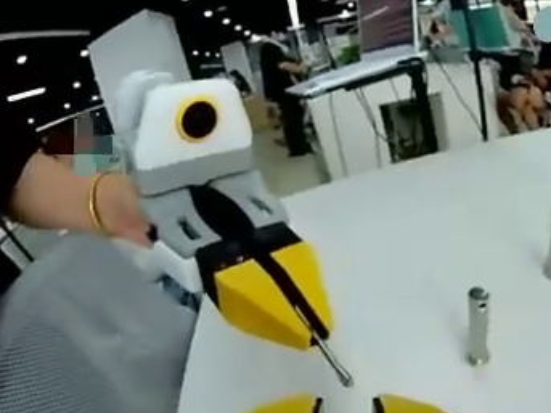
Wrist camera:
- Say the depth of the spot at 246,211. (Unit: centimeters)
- Around 18.9 cm.
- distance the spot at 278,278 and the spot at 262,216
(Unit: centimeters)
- 4.7 cm
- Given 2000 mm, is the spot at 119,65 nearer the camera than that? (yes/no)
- no
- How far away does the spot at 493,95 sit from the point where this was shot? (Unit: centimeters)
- I'd estimate 180.7 cm.
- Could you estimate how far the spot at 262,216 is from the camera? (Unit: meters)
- The depth is 0.186 m.
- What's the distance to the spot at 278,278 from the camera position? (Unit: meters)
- Its depth is about 0.149 m.
